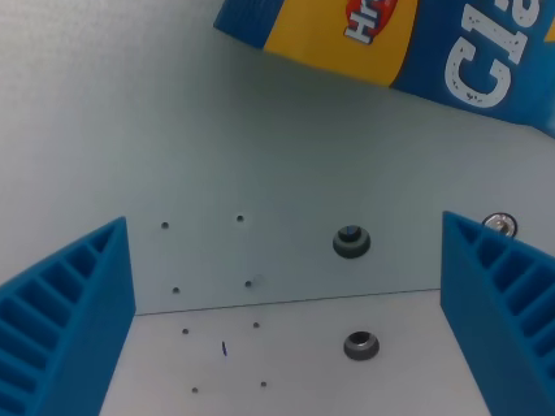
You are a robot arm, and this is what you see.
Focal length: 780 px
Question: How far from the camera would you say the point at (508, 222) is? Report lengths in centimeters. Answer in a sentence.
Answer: Relative to the camera, the point at (508, 222) sits at a depth of 37.8 cm.

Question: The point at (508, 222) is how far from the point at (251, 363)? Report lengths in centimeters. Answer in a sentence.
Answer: As the crow flies, the point at (251, 363) to the point at (508, 222) is 14.9 cm.

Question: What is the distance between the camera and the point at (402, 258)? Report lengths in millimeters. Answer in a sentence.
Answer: In camera coordinates, the point at (402, 258) has a depth of 385 mm.

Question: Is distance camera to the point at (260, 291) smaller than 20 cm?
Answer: No.

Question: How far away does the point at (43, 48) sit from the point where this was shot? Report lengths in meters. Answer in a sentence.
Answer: From the viewpoint of this photo, the point at (43, 48) is 0.332 m away.

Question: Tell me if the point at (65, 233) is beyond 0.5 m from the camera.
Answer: No.

